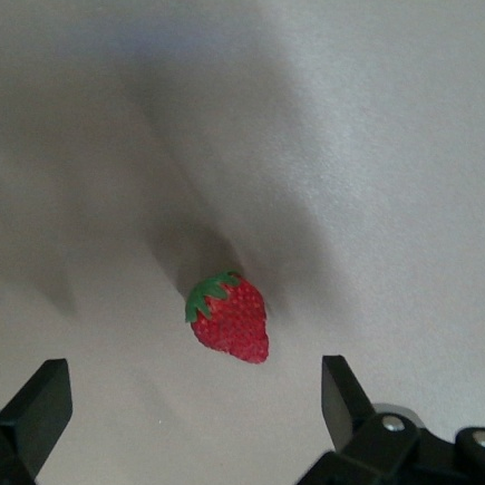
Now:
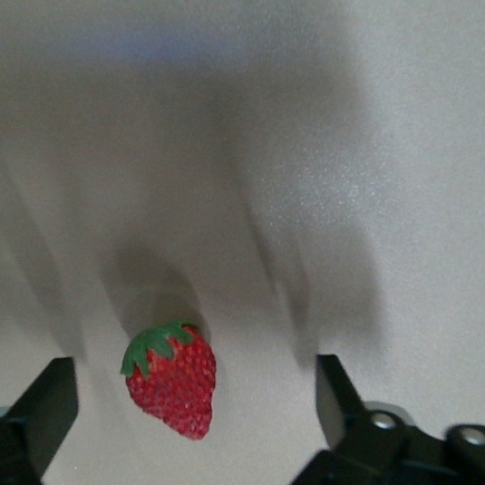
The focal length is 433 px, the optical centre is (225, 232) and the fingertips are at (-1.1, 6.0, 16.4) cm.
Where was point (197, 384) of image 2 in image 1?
[251, 316]
